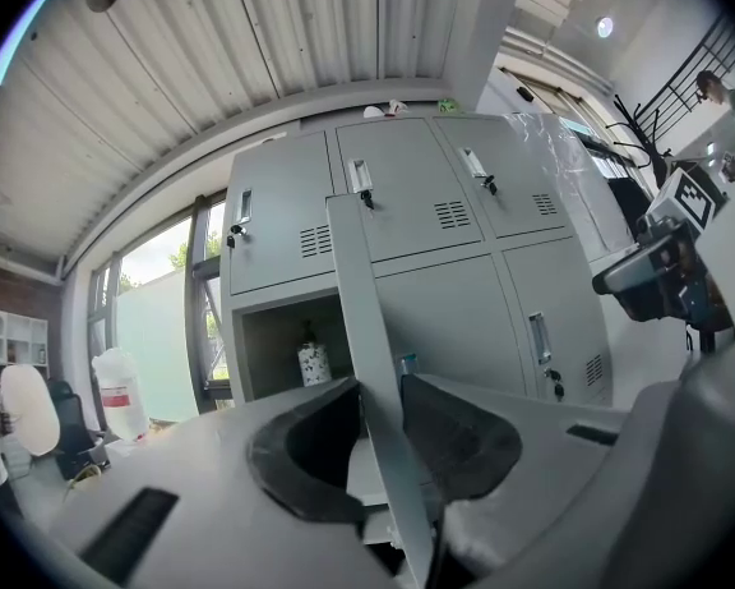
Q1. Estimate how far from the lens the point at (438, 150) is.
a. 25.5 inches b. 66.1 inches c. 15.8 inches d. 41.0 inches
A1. c

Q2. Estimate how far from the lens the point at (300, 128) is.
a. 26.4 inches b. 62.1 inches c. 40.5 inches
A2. c

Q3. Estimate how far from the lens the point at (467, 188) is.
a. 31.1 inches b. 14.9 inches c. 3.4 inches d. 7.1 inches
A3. b

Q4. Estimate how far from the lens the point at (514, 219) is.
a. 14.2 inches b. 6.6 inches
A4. a

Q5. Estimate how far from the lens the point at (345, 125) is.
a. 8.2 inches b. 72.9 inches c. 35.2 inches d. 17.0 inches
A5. d

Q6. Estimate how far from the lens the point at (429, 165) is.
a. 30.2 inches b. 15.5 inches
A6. b

